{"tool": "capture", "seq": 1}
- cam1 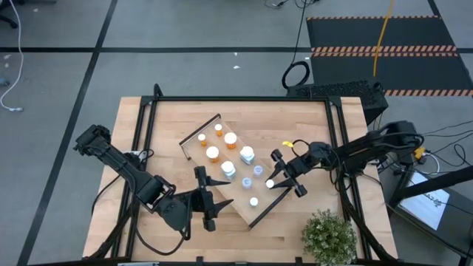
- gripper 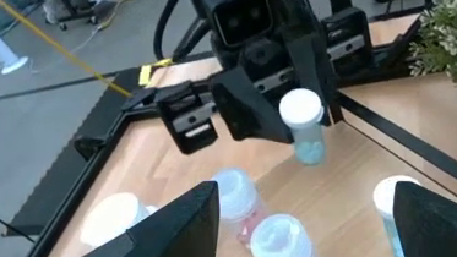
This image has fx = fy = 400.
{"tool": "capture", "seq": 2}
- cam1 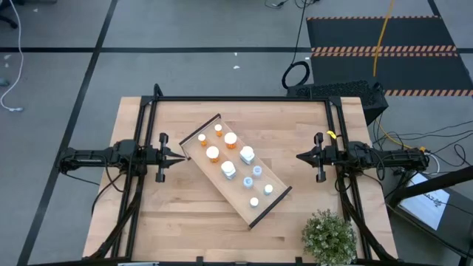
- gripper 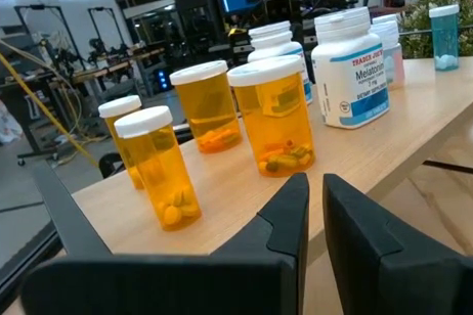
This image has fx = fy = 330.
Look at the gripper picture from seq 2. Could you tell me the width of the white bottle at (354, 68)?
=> approximately 52 mm
